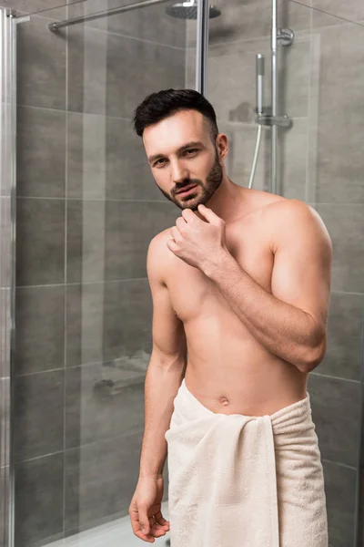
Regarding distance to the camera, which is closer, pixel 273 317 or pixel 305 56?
pixel 273 317

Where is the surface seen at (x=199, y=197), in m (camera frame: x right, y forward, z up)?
(0.03, 1.45, 0.14)

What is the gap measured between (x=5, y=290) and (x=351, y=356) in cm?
101

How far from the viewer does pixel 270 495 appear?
1.45 m

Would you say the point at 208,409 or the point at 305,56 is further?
the point at 305,56

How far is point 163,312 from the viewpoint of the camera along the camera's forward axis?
1.64 metres

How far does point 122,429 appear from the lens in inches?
83.7

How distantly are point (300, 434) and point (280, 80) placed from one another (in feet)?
3.14

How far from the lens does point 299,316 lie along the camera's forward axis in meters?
1.33

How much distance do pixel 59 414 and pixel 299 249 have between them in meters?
1.05

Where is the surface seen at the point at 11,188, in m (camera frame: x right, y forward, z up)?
(-0.48, 2.15, 0.24)

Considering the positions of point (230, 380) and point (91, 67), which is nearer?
point (230, 380)

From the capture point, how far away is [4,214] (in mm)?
2176

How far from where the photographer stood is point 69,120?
2072 millimetres

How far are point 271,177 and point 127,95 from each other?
1.44 feet

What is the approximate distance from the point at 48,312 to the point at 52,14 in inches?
32.3

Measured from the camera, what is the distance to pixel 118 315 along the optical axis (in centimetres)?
210

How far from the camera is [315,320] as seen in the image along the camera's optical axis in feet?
4.44

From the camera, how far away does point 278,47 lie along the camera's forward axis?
1.98 m

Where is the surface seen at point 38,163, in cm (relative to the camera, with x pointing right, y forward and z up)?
(-40, 212, 31)

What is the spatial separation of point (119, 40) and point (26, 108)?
33 centimetres
